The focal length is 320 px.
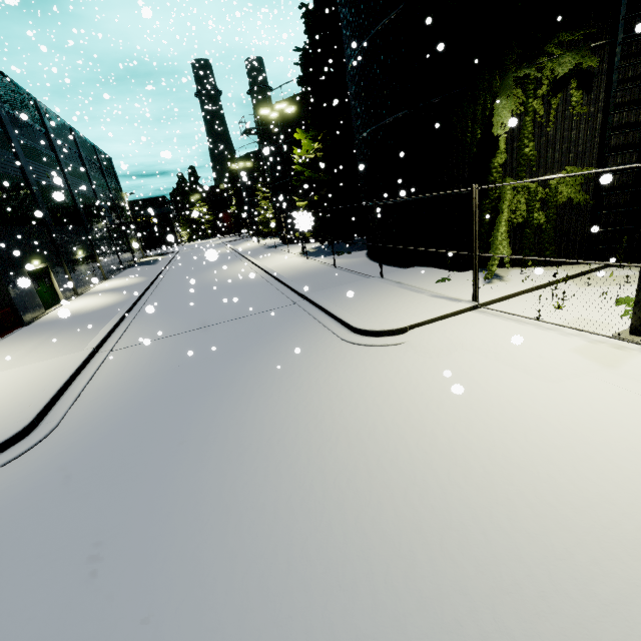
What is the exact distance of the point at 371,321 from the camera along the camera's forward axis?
28.6ft

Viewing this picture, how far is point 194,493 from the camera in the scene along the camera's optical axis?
440cm

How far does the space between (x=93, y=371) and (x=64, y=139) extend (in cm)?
3377

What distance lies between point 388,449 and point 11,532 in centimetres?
521

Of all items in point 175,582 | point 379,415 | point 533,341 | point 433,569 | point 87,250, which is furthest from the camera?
point 87,250

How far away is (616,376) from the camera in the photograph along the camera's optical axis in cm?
527

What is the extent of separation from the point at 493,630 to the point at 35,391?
1011 cm

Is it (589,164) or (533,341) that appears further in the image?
(589,164)

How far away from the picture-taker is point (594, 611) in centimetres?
258

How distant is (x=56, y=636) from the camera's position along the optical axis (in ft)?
9.97

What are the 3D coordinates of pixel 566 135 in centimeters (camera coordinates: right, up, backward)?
(717, 539, -935)

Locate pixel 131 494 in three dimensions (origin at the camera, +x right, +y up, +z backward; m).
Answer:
(-2.70, -2.48, -4.58)

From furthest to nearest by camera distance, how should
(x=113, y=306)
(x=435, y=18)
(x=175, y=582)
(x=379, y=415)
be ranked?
(x=113, y=306) > (x=435, y=18) > (x=379, y=415) > (x=175, y=582)

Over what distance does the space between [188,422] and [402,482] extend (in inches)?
160

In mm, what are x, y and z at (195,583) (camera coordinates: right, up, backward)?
(-1282, -2703, -3295)

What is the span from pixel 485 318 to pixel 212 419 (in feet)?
22.0

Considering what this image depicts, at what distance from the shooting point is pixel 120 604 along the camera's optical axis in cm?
322

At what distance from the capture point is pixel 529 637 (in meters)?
2.49

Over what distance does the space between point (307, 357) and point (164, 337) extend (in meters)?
6.21

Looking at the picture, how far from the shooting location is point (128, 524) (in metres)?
4.11

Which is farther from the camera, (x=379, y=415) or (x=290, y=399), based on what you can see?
(x=290, y=399)

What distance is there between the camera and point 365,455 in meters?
4.54
